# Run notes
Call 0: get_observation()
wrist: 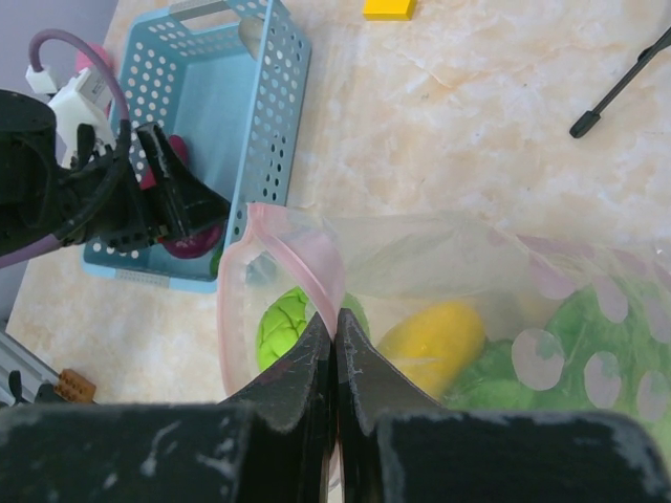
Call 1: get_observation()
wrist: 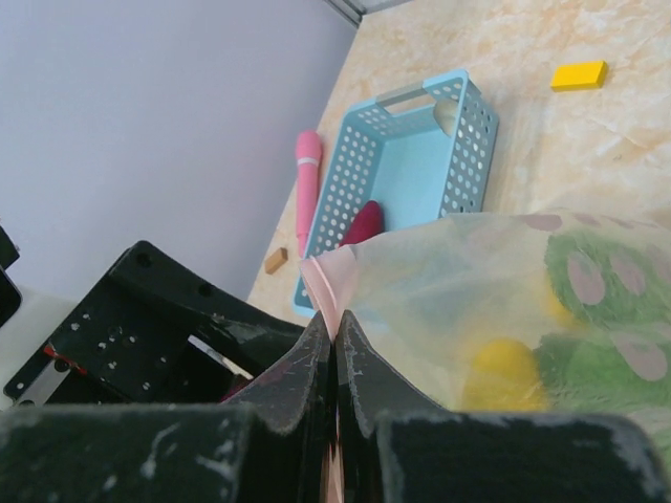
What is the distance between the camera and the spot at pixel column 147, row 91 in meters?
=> Its depth is about 0.732 m.
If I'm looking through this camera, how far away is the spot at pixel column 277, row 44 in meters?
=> About 0.836 m.
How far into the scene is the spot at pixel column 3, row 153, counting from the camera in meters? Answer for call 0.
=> 0.282 m, roughly.
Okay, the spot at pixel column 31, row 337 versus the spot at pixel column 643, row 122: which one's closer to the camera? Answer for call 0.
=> The spot at pixel column 643, row 122 is closer.
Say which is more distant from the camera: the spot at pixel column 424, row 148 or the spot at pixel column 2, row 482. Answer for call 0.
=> The spot at pixel column 424, row 148 is further.
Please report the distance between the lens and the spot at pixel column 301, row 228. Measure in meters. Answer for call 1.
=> Roughly 0.729 m.
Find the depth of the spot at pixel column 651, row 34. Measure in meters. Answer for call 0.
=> It's roughly 0.336 m from the lens.
